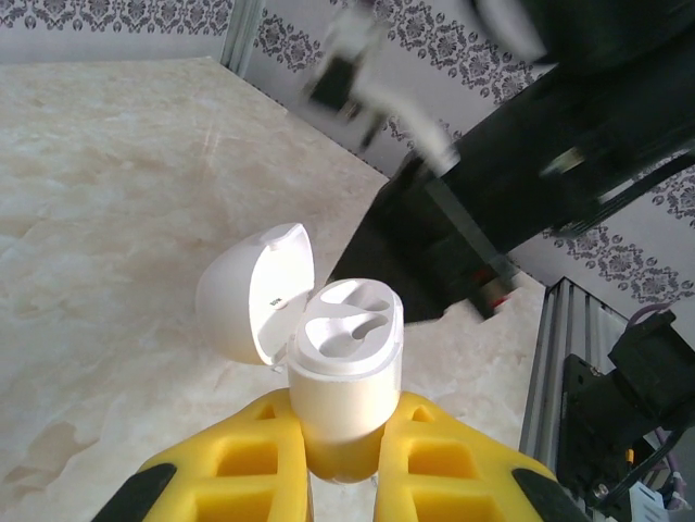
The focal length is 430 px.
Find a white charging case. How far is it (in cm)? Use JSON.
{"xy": [344, 375], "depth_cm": 7.1}
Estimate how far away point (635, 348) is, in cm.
38.8
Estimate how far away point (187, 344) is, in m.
0.332
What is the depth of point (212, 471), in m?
0.064
